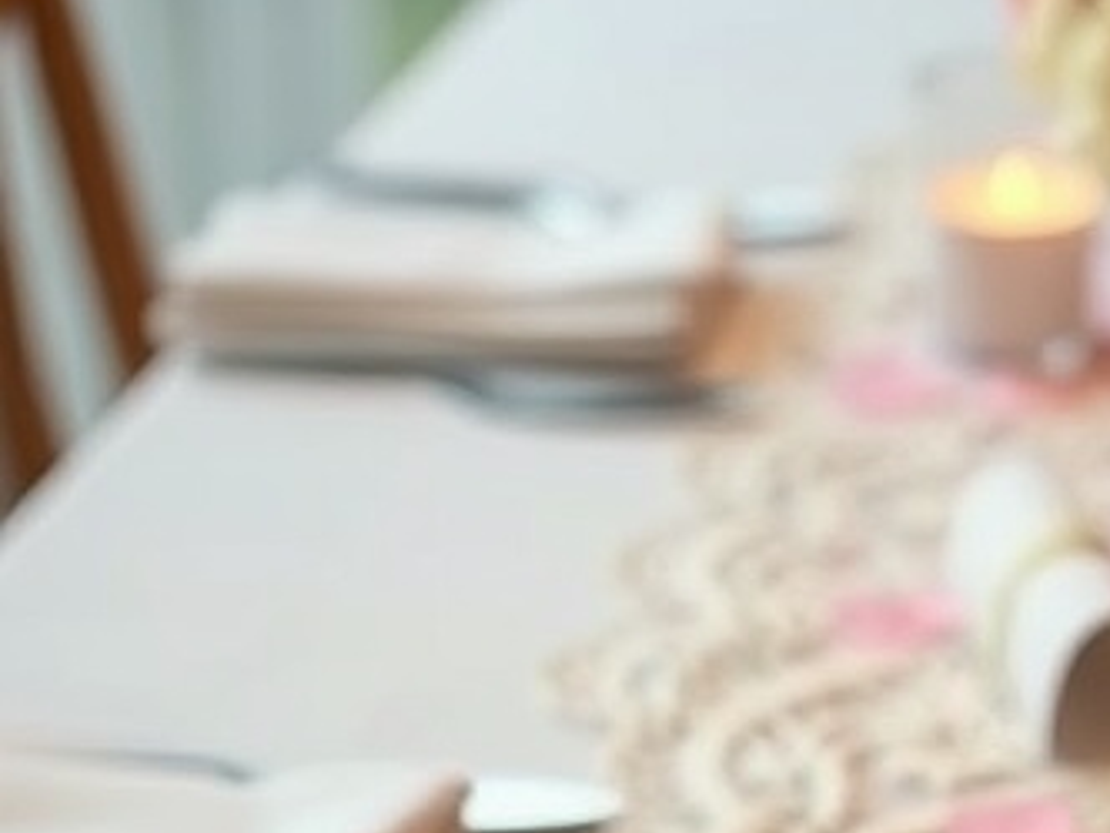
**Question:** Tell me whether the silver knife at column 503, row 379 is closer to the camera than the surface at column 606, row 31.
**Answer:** yes

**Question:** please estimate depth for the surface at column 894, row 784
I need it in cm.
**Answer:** 136

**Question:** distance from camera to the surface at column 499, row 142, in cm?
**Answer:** 172

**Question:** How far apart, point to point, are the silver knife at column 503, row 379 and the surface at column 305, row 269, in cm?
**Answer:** 6

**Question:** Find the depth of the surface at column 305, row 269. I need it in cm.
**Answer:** 157

